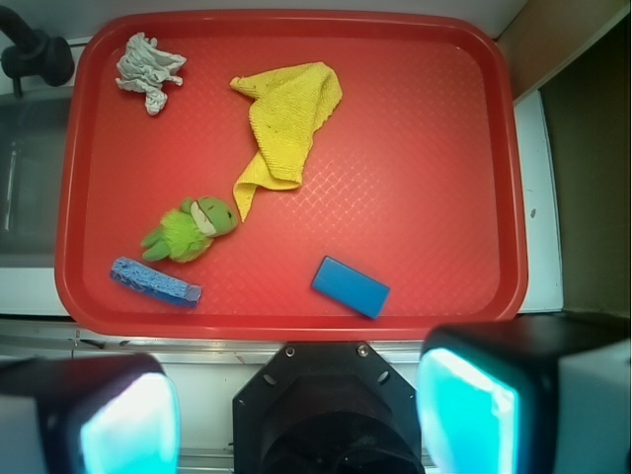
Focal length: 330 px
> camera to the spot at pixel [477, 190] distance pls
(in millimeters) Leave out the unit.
279
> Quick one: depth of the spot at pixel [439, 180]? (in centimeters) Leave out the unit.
27.9
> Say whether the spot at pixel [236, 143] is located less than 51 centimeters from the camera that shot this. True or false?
True
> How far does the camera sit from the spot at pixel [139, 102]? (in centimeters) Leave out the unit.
28.7
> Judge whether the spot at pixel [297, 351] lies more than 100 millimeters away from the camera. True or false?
True
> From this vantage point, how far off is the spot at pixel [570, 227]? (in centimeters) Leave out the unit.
27.4
